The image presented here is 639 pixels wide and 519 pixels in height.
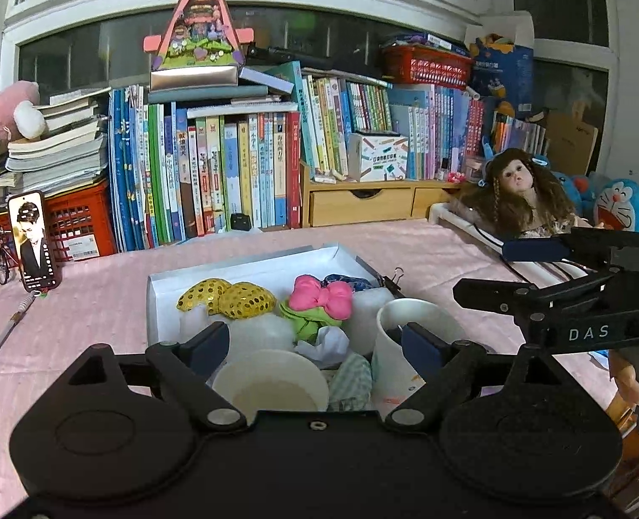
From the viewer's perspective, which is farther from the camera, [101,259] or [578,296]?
[101,259]

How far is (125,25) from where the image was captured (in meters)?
0.483

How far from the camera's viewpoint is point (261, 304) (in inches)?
12.90

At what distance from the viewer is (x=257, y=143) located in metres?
0.548

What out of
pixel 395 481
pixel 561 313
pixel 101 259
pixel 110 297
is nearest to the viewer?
pixel 395 481

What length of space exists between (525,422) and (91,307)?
47.2 cm

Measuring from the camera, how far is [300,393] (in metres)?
0.195

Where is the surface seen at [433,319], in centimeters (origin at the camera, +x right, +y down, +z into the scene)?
(10.5, 5.6, 27.4)

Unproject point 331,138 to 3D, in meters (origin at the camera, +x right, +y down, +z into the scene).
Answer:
(0.025, -0.251, 0.619)

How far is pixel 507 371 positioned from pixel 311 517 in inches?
2.80

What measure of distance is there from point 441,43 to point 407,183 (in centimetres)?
35.9

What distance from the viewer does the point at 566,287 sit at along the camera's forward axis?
4.59 inches

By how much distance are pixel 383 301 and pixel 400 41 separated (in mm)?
614

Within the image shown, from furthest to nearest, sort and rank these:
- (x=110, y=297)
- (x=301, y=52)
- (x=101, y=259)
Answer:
(x=301, y=52) > (x=101, y=259) > (x=110, y=297)

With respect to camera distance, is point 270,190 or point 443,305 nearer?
point 443,305

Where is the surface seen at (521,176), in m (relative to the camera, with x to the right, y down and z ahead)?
(0.389, -0.155, 0.497)

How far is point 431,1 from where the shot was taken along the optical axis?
0.591 m

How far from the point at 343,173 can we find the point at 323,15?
46.0 cm

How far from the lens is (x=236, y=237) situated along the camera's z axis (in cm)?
57.2

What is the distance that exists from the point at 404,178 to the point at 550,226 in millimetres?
331

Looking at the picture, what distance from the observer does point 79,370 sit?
0.222 ft

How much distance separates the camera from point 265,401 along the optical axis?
0.650ft

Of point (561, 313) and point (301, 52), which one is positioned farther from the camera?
point (301, 52)
